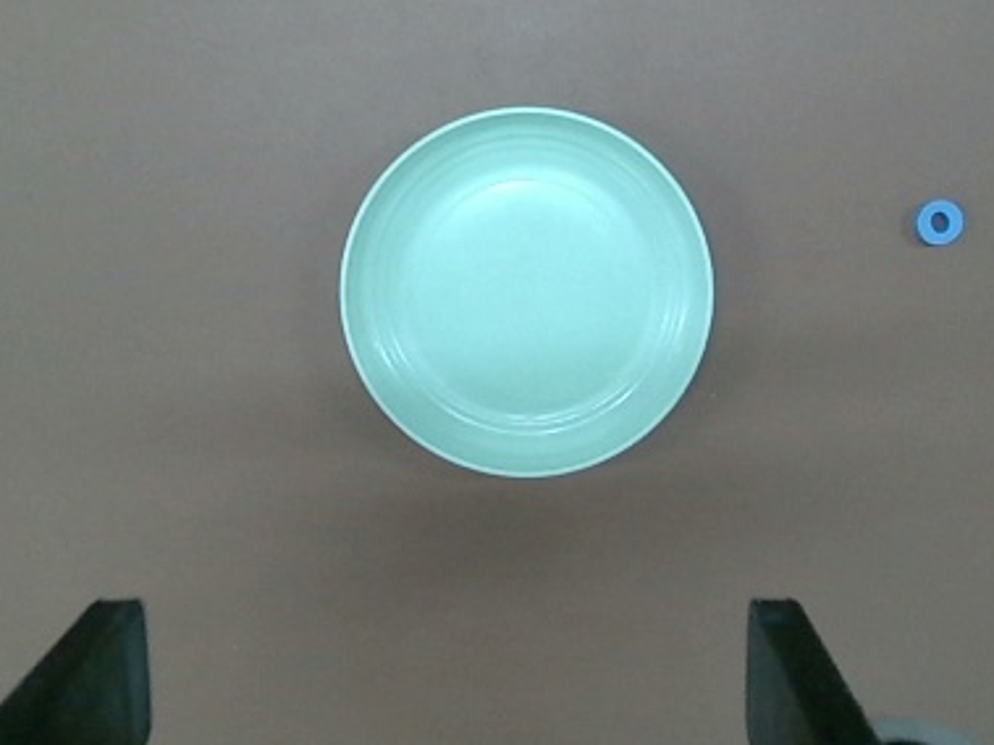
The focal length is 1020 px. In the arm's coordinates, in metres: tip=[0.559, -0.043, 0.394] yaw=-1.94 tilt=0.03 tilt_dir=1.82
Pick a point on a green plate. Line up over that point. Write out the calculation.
Green plate: at (525, 258)
Where the gripper would land: (515, 273)
Offset right in the image ≈ 0.005 m
Offset up in the image ≈ 0.008 m
Image right, in the arm's axes = (cos(yaw), sin(yaw)) = (cos(-1.94), sin(-1.94)) = (-0.361, -0.933)
Image up, in the arm's axes = (-sin(yaw), cos(yaw)) = (0.933, -0.361)
Move = offset right × image right + offset up × image up = 0.005 × (-0.361, -0.933) + 0.008 × (0.933, -0.361) = (0.006, -0.008) m
Goal = tip + move = (0.559, -0.043) + (0.006, -0.008) = (0.565, -0.051) m
Distance to move = √(0.006² + (-0.008)²) = 0.010 m
Already lined up (within 0.02 m)? 0.010 < 0.02, so yes
